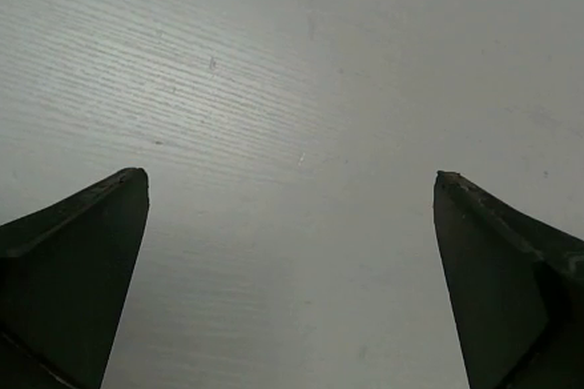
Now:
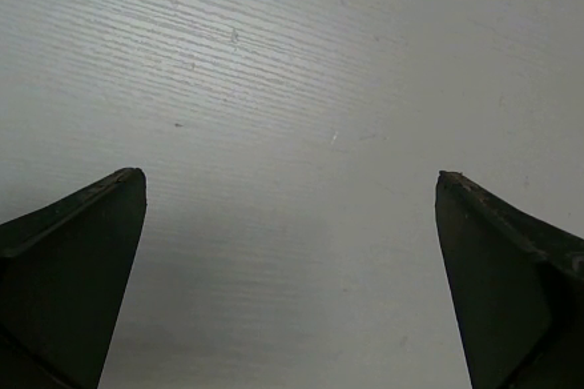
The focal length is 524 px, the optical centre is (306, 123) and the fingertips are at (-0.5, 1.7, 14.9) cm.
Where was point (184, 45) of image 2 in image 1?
[166, 70]
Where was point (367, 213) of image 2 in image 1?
[332, 230]
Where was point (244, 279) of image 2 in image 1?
[214, 288]
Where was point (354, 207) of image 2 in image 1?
[319, 223]
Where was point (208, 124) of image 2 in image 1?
[185, 143]
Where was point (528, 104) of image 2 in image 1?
[477, 134]
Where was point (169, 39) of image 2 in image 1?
[153, 64]
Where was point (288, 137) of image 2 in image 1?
[258, 157]
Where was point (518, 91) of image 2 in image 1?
[468, 121]
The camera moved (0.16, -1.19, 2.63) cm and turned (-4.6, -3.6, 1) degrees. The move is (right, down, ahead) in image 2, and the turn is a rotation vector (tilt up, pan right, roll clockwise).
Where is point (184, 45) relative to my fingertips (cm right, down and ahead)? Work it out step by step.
In image 1: (166, 70)
Lens distortion: small
Corrected for the turn = (166, 70) rotated by (4.6, 3.6, -1) degrees = (198, 30)
Disparity in y = 30 - 45 = -15 px
Pixels from centre = 30 - 123 = -93 px
Depth = (focal length × move down - pixels from centre × move ahead) / disparity = (524 × (-1.19) - (-93) × 2.63) / (-15) = (-623.56 - (-244.59)) / (-15) = -378.97 / (-15) = 25.3 cm
Right of the camera = (x - centre x) × depth / focal length = (184 - 306) × 25.3 / 524 = -5.9 cm
Down from the camera = (y - centre y) × depth / focal length = (45 - 123) × 25.3 / 524 = -3.8 cm
Offset = (right, down, depth) - fingertips = (-5.9, -3.8, 25.3) - (-0.5, 1.7, 14.9) = (-5.4, -5.5, 10.4) cm
Between the fingers? no
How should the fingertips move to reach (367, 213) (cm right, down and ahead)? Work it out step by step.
In image 1: (332, 230)
Lens distortion: small
Corrected for the turn = (332, 230) rotated by (4.6, 3.6, -1) degrees = (366, 186)
Disparity in y = 186 - 213 = -27 px
Pixels from centre = 186 - 123 = 63 px
Depth = (focal length × move down - pixels from centre × move ahead) / disparity = (524 × (-1.19) - 63 × 2.63) / (-27) = (-623.56 - 165.69) / (-27) = -789.25 / (-27) = 29.2 cm
Right of the camera = (x - centre x) × depth / focal length = (367 - 306) × 29.2 / 524 = 3.4 cm
Down from the camera = (y - centre y) × depth / focal length = (213 - 123) × 29.2 / 524 = 5.0 cm
Offset = (right, down, depth) - fingertips = (3.4, 5.0, 29.2) - (-0.5, 1.7, 14.9) = (3.9, 3.3, 14.3) cm
Between the fingers? no
